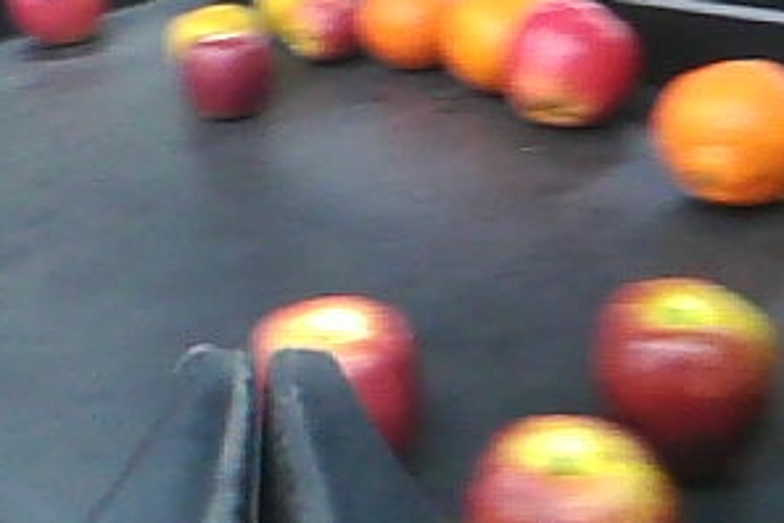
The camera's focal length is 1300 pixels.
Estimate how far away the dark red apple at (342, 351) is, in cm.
60.6
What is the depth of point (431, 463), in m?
0.603
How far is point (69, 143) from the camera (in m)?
1.083
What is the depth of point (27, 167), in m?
1.040
